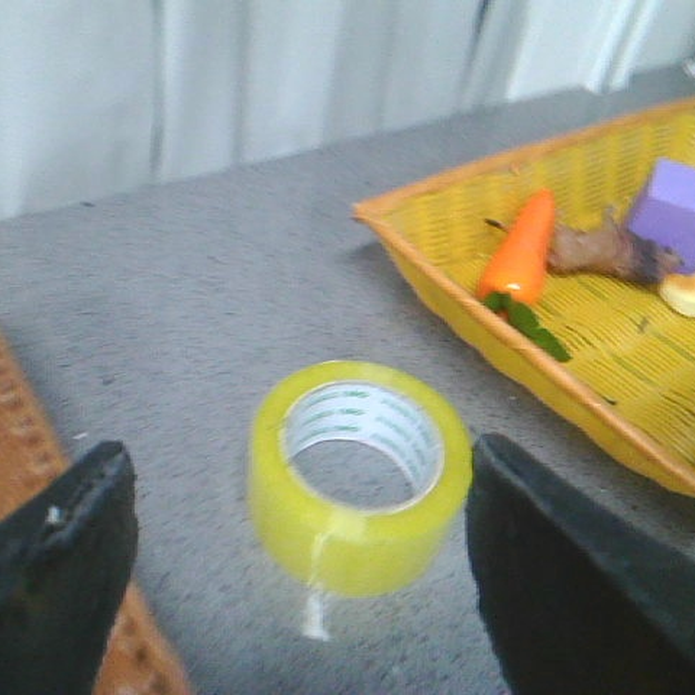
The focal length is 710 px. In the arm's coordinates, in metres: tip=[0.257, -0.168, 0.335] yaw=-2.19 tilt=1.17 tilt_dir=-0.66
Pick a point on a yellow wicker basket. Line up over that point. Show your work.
Yellow wicker basket: pixel (658, 384)
Going straight down, the gripper lands: below the image
Offset right in the image ≈ 0.261 m
Offset up in the image ≈ 0.244 m
Image right, in the arm's axes = (cos(yaw), sin(yaw)) = (cos(-2.19), sin(-2.19)) = (-0.580, -0.814)
Image up, in the arm's axes = (-sin(yaw), cos(yaw)) = (0.814, -0.580)
Move = offset right · image right + offset up · image up = 0.261 · (-0.580, -0.814) + 0.244 · (0.814, -0.580) = (0.047, -0.354) m
New position = tip + move = (0.257, -0.168) + (0.047, -0.354) = (0.304, -0.522) m
Distance to move = √(0.047² + (-0.354)²) = 0.357 m
Lined up to begin with (within 0.02 m)? 0.357 ≥ 0.02, so no
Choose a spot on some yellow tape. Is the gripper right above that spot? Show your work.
Yellow tape: pixel (352, 550)
Going straight down, the gripper lands: below the image
Offset right in the image ≈ 0.050 m
Offset up in the image ≈ 0.099 m
Image right, in the arm's axes = (cos(yaw), sin(yaw)) = (cos(-2.19), sin(-2.19)) = (-0.580, -0.814)
Image up, in the arm's axes = (-sin(yaw), cos(yaw)) = (0.814, -0.580)
Move = offset right · image right + offset up · image up = 0.050 · (-0.580, -0.814) + 0.099 · (0.814, -0.580) = (0.052, -0.098) m
New position = tip + move = (0.257, -0.168) + (0.052, -0.098) = (0.309, -0.266) m
Distance to move = √(0.052² + (-0.098)²) = 0.111 m
Lined up (within 0.02 m)? 0.111 ≥ 0.02, so no
